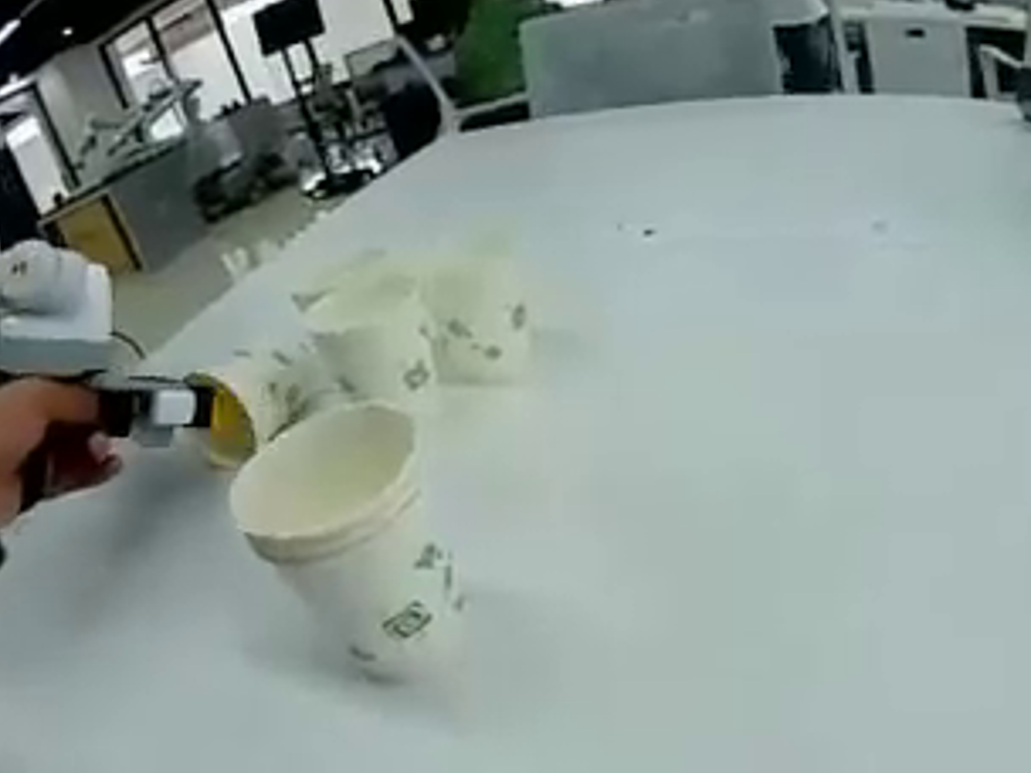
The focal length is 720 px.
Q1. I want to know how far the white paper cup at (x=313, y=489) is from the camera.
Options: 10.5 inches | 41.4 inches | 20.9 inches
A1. 10.5 inches

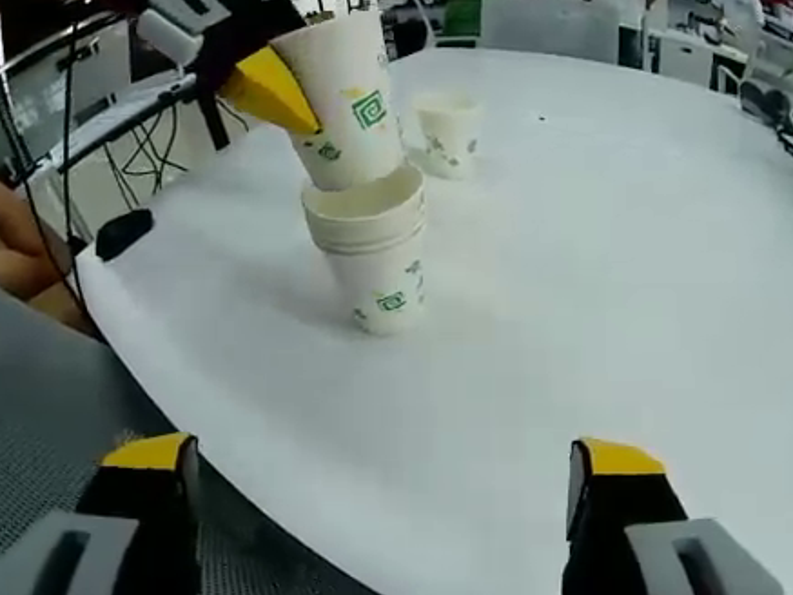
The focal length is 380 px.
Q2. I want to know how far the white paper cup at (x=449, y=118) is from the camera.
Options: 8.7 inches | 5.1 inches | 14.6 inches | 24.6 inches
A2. 14.6 inches

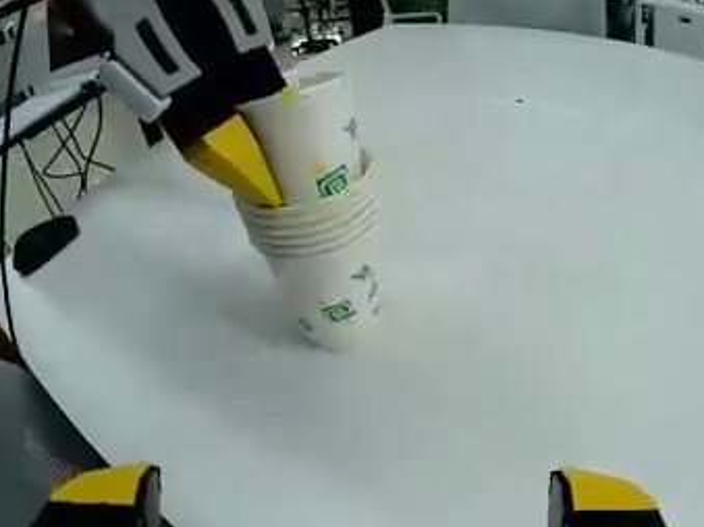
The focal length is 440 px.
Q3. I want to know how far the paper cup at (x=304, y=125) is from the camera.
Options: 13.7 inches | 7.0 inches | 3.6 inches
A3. 7.0 inches

